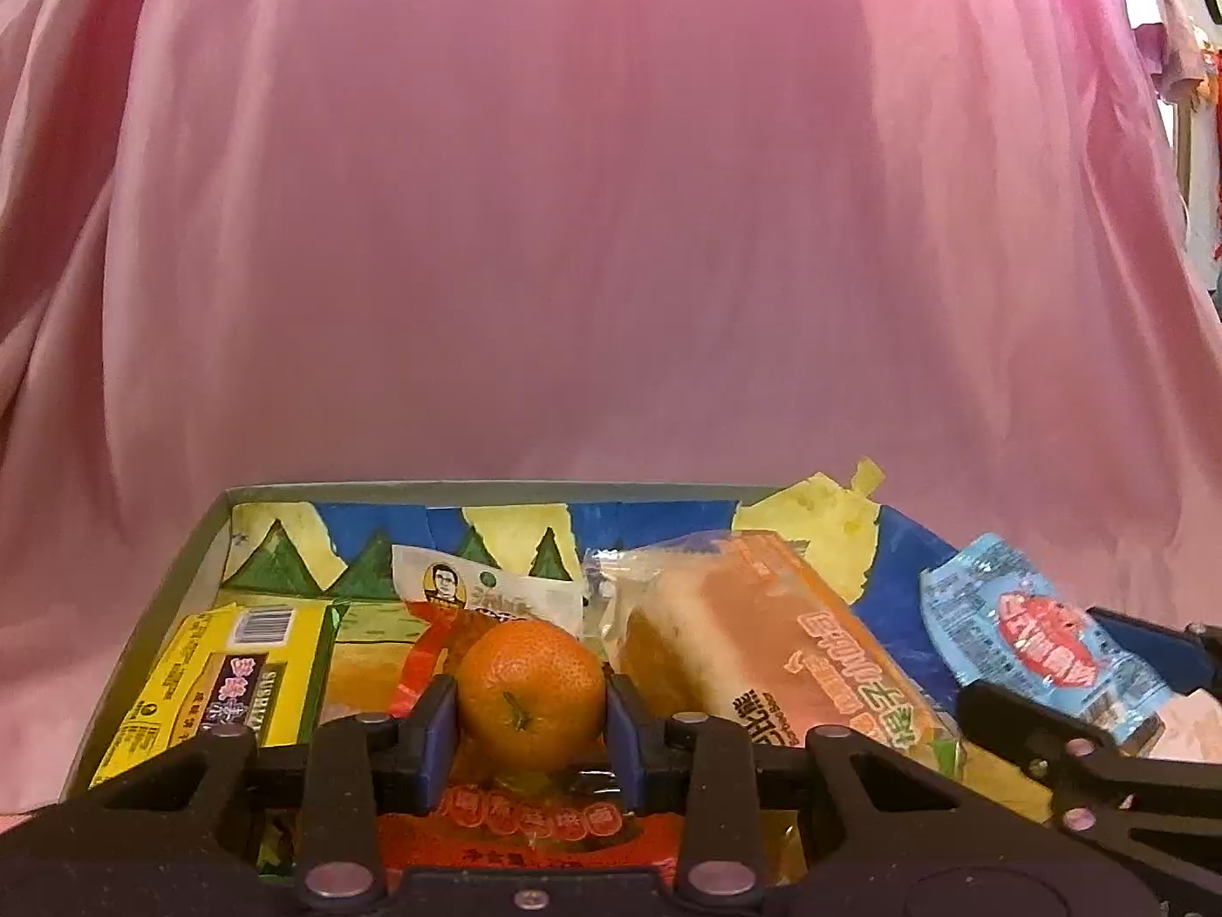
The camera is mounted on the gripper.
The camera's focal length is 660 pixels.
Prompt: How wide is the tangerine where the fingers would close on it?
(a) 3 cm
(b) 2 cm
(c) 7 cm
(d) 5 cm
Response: a

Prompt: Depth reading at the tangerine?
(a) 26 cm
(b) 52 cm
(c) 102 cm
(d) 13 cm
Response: d

